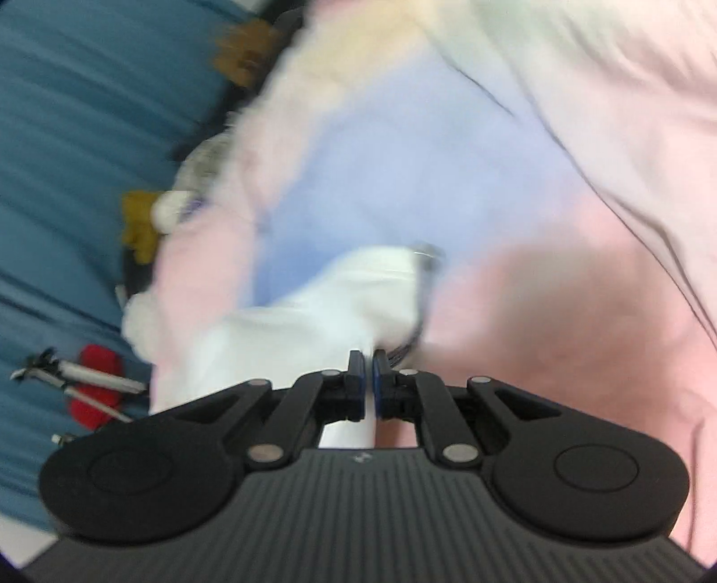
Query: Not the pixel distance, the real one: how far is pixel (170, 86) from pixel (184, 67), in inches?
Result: ~4.2 in
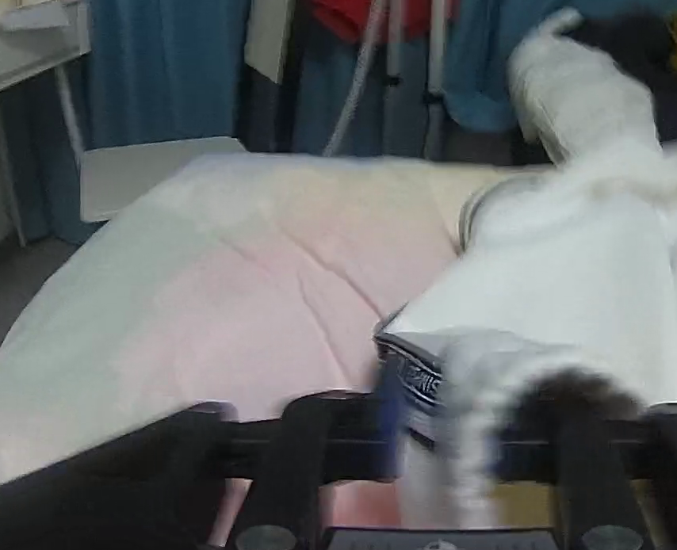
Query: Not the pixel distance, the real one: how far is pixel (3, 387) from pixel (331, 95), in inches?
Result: ~53.3 in
